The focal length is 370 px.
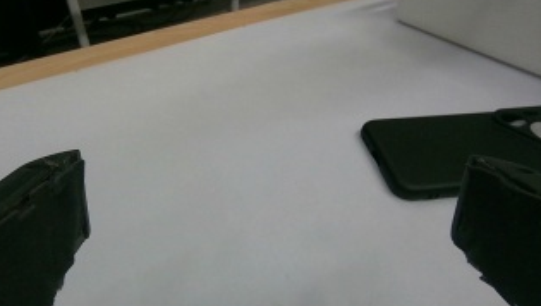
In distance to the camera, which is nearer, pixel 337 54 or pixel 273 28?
pixel 337 54

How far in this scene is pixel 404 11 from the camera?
451mm

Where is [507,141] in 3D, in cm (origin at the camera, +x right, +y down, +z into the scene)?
(16.7, -0.8, 28.0)

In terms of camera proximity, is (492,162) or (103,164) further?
(103,164)

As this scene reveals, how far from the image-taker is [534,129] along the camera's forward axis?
0.967 ft

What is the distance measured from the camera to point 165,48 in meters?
0.397

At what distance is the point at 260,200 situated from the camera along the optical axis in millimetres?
240

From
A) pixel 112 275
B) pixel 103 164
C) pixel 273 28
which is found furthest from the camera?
pixel 273 28

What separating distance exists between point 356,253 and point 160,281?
109 mm

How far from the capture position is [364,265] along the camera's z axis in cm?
20.9

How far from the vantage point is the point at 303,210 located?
0.236 metres

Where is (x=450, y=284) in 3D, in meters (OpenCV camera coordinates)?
(0.093, 0.069, 0.203)

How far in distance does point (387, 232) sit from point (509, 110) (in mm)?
159

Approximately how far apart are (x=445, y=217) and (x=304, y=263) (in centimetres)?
9.4

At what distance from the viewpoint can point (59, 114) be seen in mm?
301

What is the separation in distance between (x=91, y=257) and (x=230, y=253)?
0.257 ft

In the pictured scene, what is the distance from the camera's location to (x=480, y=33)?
0.395 metres

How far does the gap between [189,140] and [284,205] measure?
0.094 m

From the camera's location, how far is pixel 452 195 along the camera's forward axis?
247 mm

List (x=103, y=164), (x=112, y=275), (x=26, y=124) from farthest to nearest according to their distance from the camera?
(x=26, y=124), (x=103, y=164), (x=112, y=275)

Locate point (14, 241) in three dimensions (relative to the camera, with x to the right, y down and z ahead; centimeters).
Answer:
(-4.4, 1.5, 5.9)

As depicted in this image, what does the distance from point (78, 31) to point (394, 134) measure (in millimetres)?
1598

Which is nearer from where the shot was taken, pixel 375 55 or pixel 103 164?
pixel 103 164
